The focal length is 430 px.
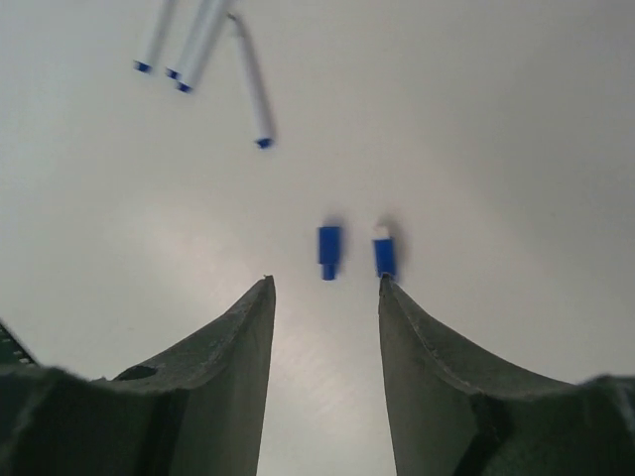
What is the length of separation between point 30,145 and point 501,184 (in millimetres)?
331

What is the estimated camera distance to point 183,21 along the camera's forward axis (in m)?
0.28

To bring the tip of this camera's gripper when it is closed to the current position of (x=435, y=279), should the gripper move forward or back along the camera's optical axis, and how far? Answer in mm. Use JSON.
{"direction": "forward", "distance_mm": 115}

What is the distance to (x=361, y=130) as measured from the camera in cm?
26.5

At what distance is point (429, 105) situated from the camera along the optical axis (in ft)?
0.83

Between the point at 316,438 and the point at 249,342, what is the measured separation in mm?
229

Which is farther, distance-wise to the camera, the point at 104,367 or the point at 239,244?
the point at 104,367

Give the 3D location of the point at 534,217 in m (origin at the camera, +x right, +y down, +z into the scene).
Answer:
(0.128, -0.012, 0.247)

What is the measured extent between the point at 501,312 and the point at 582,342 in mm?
50

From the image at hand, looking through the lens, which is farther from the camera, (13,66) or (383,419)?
(13,66)

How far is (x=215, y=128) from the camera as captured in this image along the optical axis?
28.6cm

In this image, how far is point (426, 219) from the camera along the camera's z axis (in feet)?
0.86

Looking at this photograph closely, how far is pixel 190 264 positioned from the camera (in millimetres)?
301

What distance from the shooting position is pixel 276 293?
0.29 metres

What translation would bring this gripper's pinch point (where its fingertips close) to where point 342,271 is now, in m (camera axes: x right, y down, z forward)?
(0.013, 0.004, 0.127)

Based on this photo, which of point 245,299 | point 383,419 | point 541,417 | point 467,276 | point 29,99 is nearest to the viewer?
point 541,417

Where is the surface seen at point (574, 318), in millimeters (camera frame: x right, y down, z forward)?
(153, 48, 248)

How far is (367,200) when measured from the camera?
26.9 cm

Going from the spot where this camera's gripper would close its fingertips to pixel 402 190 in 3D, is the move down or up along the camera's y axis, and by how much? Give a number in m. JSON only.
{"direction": "up", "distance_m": 0.046}

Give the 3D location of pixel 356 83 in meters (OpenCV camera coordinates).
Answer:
(0.024, -0.095, 0.262)

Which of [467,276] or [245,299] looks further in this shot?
[467,276]

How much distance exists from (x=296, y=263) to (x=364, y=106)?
0.11m

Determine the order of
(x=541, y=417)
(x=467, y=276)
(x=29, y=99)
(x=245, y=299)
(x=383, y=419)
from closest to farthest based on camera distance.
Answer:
(x=541, y=417)
(x=245, y=299)
(x=467, y=276)
(x=383, y=419)
(x=29, y=99)

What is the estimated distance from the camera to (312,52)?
26.6cm

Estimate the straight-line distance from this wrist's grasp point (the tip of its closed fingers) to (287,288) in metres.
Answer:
0.14

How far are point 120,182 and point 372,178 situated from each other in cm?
17.8

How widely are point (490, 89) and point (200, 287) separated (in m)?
0.23
